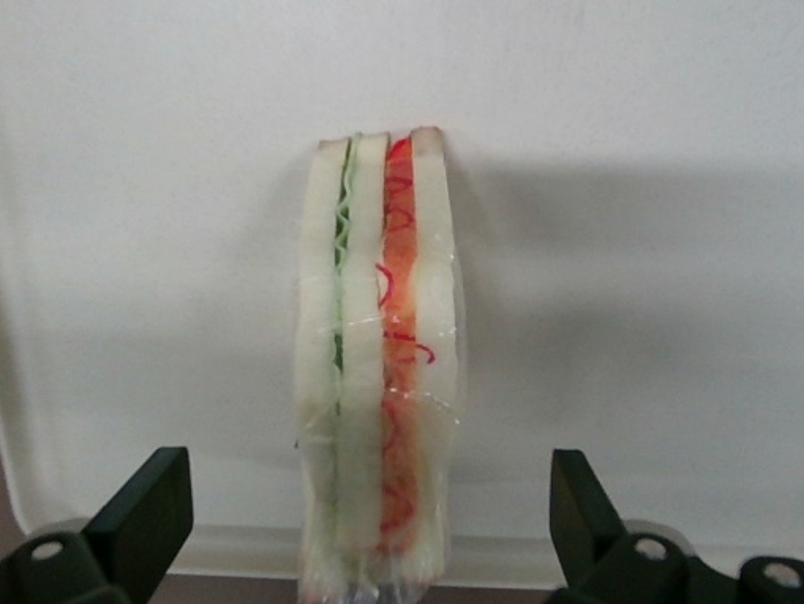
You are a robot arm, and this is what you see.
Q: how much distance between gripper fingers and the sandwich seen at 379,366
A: 2.5cm
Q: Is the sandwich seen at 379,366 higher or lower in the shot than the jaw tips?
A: higher
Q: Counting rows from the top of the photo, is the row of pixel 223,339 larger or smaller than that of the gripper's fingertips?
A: smaller
